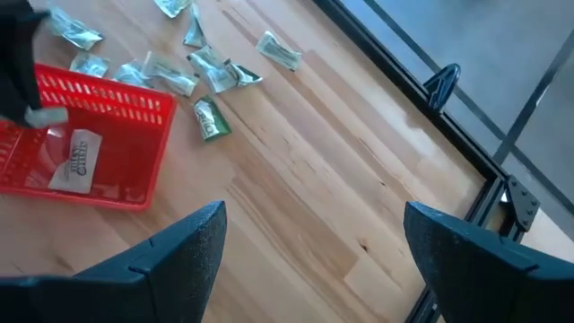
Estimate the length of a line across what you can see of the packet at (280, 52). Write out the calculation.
True size ~ 6.2 cm
Edge pixels: (261, 39), (299, 65)
Apparent size = sqrt((299 - 261)**2 + (65 - 39)**2) = 46 px
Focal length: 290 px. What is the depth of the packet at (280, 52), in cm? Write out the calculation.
Depth = focal length * true size / apparent size = 290 * 6.2 / 46 = 39.1 cm
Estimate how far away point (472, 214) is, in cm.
40.3
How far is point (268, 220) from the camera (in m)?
0.325
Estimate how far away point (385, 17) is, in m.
1.778
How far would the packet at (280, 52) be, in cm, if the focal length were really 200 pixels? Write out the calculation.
Depth = focal length * true size / apparent size = 200 * 6.2 / 46 = 27.0 cm
